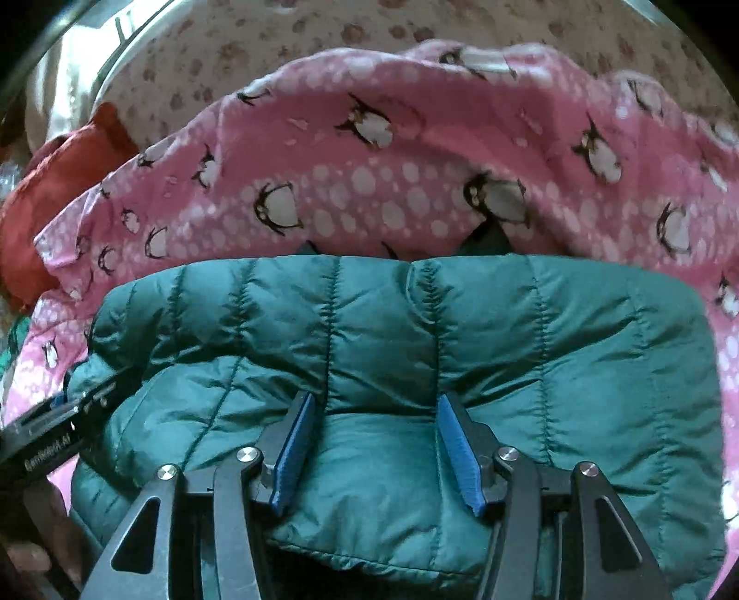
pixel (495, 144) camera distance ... 16.4 centimeters.
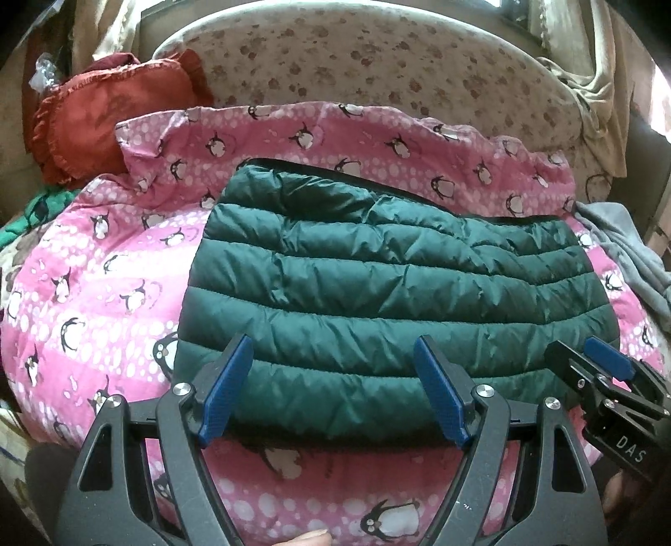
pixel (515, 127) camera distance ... 43.7 centimeters.
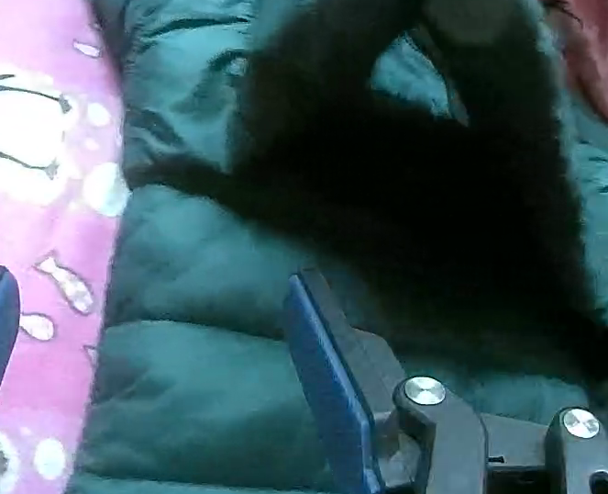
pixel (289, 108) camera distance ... 17.2 centimeters.
